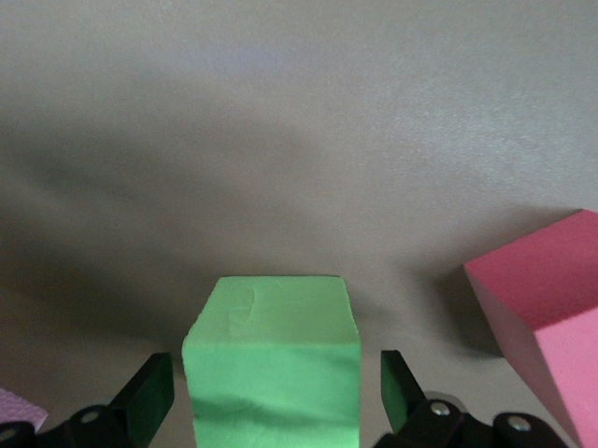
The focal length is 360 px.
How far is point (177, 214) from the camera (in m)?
0.17
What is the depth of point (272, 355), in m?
0.12
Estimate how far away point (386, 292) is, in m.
0.18
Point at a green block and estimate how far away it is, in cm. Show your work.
Location: (273, 347)
Endpoints: (183, 362), (359, 362)
Span in the image = 359 - 183 = 176 px
True span ≈ 5.8 cm
Depth = focal length × true span / span in the image = 360 × 5.8 / 176 = 11.9 cm
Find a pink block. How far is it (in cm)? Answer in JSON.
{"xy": [534, 285], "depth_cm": 13.6}
